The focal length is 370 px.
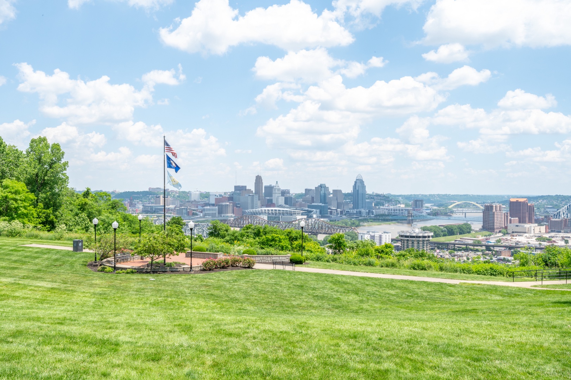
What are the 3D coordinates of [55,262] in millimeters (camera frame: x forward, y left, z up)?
(23234, 14397, -4524)

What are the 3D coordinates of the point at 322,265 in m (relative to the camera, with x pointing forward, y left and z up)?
(26.56, -2.62, -5.37)

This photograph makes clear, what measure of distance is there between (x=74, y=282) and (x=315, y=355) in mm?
14971

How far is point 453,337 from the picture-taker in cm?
900

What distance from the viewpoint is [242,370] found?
6.82 m

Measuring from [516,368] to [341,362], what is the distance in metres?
3.24

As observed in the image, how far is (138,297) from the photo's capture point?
15195 millimetres

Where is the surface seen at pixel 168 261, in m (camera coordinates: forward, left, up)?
(25.27, 7.95, -4.85)

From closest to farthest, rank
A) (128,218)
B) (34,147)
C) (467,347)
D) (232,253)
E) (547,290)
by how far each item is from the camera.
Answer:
(467,347) < (547,290) < (232,253) < (34,147) < (128,218)

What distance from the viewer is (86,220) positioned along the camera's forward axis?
50.6m

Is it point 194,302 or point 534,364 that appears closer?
point 534,364

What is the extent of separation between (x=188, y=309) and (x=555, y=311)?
41.1ft

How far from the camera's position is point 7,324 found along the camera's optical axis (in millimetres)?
9195

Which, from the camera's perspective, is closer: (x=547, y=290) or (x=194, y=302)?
(x=194, y=302)

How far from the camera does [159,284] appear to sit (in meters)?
18.1

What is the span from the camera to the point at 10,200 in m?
41.6

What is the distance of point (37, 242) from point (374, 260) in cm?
2699

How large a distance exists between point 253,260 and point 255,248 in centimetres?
813

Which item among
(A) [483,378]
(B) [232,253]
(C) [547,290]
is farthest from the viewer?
(B) [232,253]

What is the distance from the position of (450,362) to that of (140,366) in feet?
19.5

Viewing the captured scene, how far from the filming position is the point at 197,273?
70.3 ft

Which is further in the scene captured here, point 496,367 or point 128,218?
point 128,218

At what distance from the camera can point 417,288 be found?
18.9 metres
